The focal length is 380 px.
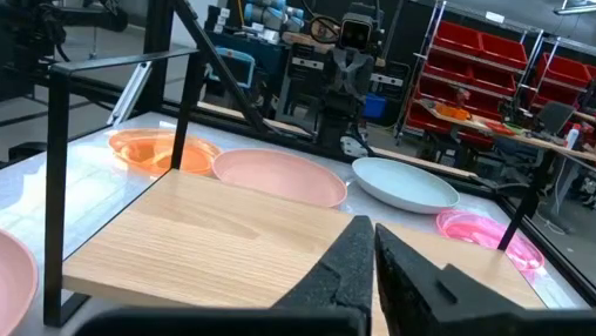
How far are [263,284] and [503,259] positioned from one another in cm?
28.7

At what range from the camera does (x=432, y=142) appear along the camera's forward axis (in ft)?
10.06

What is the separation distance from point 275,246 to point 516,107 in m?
3.52

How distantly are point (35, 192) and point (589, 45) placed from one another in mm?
5149

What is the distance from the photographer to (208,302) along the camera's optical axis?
10.15 inches

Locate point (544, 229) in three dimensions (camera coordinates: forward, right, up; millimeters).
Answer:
(3070, 2100, -525)

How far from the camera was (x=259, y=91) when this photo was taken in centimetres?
265.4

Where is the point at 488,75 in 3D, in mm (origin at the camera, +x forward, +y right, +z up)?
(3552, 1852, 894)

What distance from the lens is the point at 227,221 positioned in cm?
35.8

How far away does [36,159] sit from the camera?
476 millimetres

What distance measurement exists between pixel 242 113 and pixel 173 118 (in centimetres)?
13.1

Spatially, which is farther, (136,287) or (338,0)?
(338,0)

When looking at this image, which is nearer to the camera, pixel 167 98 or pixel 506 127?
pixel 167 98

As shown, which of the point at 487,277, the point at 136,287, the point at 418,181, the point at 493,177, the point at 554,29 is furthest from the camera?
the point at 554,29

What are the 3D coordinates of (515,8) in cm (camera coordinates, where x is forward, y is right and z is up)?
(396.1, 238.1, 174.0)

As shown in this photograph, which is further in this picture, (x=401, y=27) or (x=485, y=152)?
(x=401, y=27)

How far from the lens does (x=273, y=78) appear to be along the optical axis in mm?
2593

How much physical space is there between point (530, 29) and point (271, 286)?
4630 millimetres

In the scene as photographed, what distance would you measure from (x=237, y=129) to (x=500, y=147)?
9.512ft

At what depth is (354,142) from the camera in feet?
2.52

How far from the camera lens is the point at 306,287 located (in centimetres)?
6.7

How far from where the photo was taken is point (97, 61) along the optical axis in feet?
0.76

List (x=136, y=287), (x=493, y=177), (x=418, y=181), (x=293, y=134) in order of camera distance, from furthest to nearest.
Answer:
(x=493, y=177) → (x=293, y=134) → (x=418, y=181) → (x=136, y=287)
